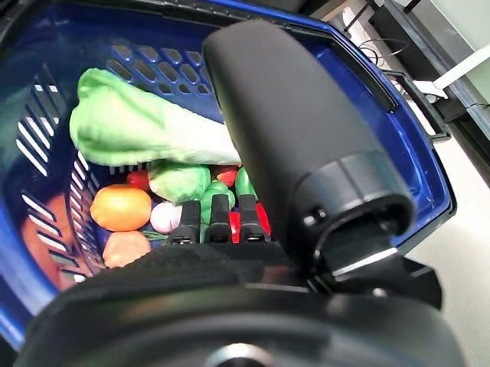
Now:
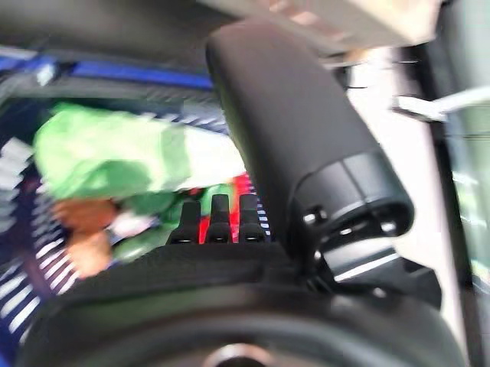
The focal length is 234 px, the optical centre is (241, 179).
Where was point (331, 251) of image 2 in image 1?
moved
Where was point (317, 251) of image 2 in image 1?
on the gripper
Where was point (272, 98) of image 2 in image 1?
moved
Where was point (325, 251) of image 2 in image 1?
on the gripper
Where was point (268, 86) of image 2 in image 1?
moved
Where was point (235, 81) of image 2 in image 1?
on the gripper
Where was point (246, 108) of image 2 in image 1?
on the gripper
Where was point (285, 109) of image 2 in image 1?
moved
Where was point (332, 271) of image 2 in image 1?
on the gripper
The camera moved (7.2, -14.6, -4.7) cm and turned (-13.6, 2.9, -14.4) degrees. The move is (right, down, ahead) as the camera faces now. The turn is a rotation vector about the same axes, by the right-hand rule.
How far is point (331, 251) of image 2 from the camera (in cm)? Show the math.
In image 1: it moved, so can't triangulate
Estimated depth ≈ 5.2 cm
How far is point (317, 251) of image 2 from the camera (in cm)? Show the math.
In image 1: it moves with the camera, so can't triangulate
Estimated depth ≈ 5.2 cm
